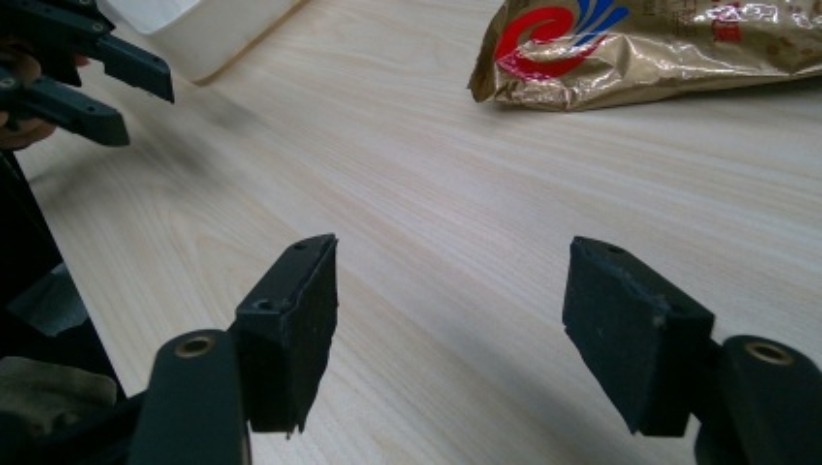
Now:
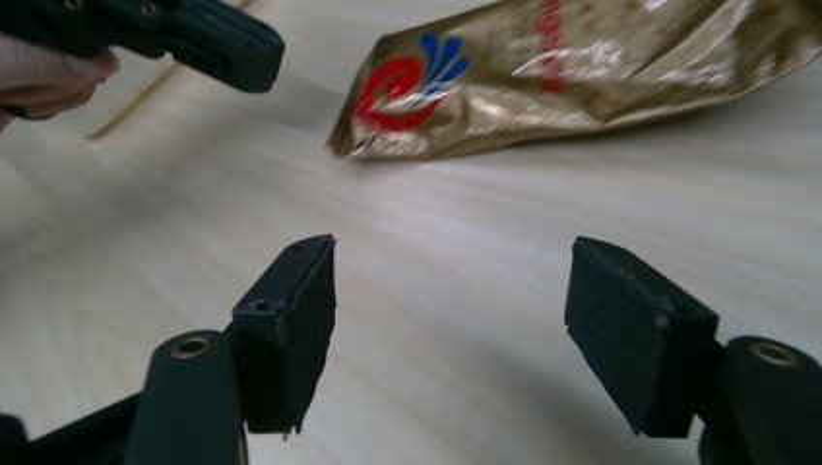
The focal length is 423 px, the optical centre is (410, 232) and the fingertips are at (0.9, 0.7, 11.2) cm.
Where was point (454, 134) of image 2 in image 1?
[608, 84]
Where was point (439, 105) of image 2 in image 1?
[591, 54]
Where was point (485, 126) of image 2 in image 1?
[646, 76]
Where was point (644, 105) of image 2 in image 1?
out of view
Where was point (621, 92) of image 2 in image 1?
[810, 42]
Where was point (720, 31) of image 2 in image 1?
out of view
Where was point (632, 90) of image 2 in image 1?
out of view
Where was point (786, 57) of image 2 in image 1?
out of view
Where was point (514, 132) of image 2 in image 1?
[680, 82]
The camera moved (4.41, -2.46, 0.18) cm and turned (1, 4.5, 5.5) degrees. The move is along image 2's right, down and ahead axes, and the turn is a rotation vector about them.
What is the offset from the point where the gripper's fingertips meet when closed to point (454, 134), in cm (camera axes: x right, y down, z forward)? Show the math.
In image 1: (608, 84)
Lens distortion: small
Corrected for the turn = (608, 84) rotated by (-1, -4.5, -5.5) degrees = (554, 81)
Parallax in x = 554 - 454 = 100 px
Pixels from centre = 554 - 410 = 144 px
Depth = (focal length · move right - pixels from centre · move ahead) / parallax = (423 · 4.41 - 144 · 0.18) / 100 = (1865.43 - 25.92) / 100 = 1839.51 / 100 = 18.4 cm
Right of the camera = (x - centre x) · depth / focal length = (454 - 410) · 18.4 / 423 = 1.9 cm
Down from the camera = (y - centre y) · depth / focal length = (134 - 232) · 18.4 / 423 = -4.3 cm
From the fingertips = (right, down, depth) - fingertips = (1.9, -4.3, 18.4) - (0.9, 0.7, 11.2) = (1.0, -5.0, 7.2) cm
Would closing now pinch that exact spot? no
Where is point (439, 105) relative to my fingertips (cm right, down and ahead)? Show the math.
In image 1: (591, 54)
Lens distortion: small
Corrected for the turn = (591, 54) rotated by (-1, -4.5, -5.5) degrees = (535, 53)
Parallax in x = 535 - 439 = 96 px
Pixels from centre = 535 - 410 = 125 px
Depth = (focal length · move right - pixels from centre · move ahead) / parallax = (423 · 4.41 - 125 · 0.18) / 96 = (1865.43 - 22.5) / 96 = 1842.93 / 96 = 19.2 cm
Right of the camera = (x - centre x) · depth / focal length = (439 - 410) · 19.2 / 423 = 1.3 cm
Down from the camera = (y - centre y) · depth / focal length = (105 - 232) · 19.2 / 423 = -5.8 cm
From the fingertips = (right, down, depth) - fingertips = (1.3, -5.8, 19.2) - (0.9, 0.7, 11.2) = (0.4, -6.5, 8.0) cm
Would closing now pinch that exact spot? no
